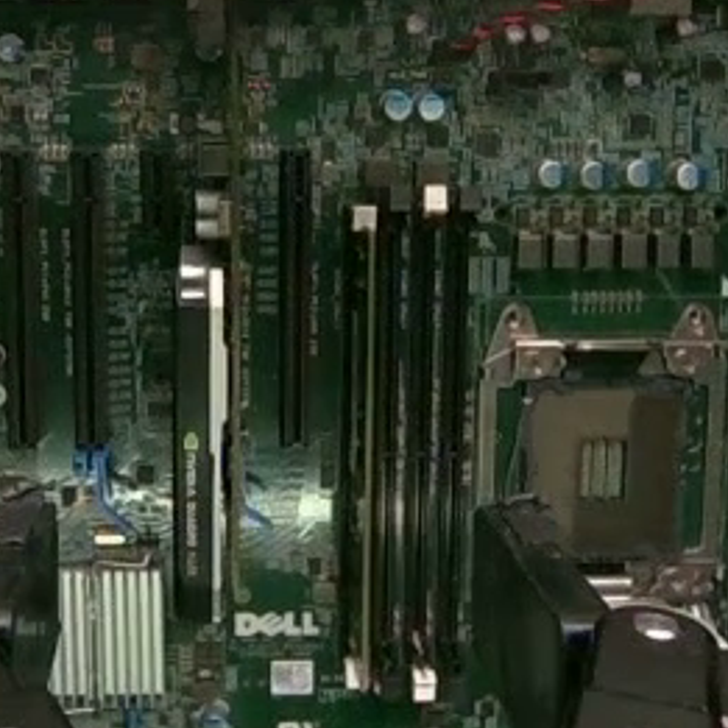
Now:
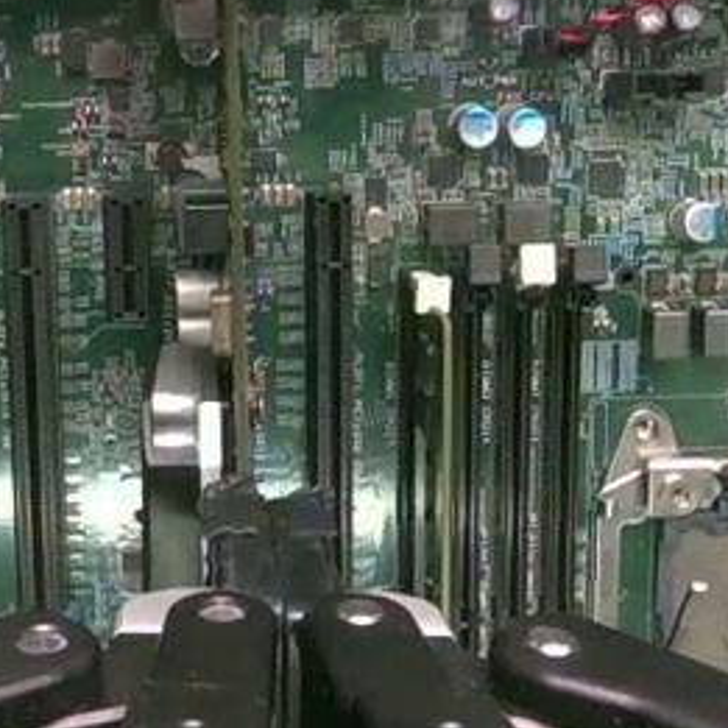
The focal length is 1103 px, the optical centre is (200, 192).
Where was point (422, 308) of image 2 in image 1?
[357, 227]
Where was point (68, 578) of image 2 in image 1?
[110, 421]
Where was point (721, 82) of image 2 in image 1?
[567, 78]
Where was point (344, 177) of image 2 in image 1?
[306, 139]
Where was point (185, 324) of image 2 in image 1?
[199, 224]
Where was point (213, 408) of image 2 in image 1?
[218, 274]
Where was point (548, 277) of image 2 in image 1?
[441, 206]
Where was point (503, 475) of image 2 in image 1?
[415, 351]
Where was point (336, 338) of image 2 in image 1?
[299, 251]
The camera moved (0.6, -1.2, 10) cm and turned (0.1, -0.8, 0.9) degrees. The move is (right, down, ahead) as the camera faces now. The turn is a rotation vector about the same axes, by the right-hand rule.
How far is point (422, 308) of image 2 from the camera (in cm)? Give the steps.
In image 1: (357, 227)
Lens distortion: small
Without the rotation = (357, 227) rotated by (-0.1, 0.8, -0.9) degrees = (373, 226)
Shift in y = 226 - 308 = -82 px
Pixels from centre = 226 - 192 = 34 px
Depth = (focal length * move down - pixels from centre * move ahead) / shift = (1103 * (-1.2) - 34 * 10) / (-82) = (-1323.6 - 340) / (-82) = -1663.6 / (-82) = 20.3 cm
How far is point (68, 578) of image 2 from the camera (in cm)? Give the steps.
In image 1: (110, 421)
Lens distortion: small
Without the rotation = (110, 421) rotated by (-0.1, 0.8, -0.9) degrees = (129, 424)
Shift in y = 424 - 578 = -154 px
Pixels from centre = 424 - 192 = 232 px
Depth = (focal length * move down - pixels from centre * move ahead) / shift = (1103 * (-1.2) - 232 * 10) / (-154) = (-1323.6 - 2320) / (-154) = -3643.6 / (-154) = 23.7 cm
